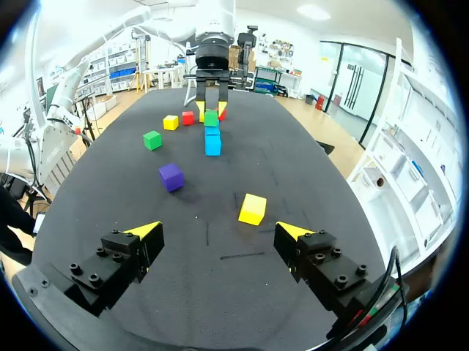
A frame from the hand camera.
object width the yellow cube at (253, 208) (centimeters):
3.3
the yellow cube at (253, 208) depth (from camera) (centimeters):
19.4
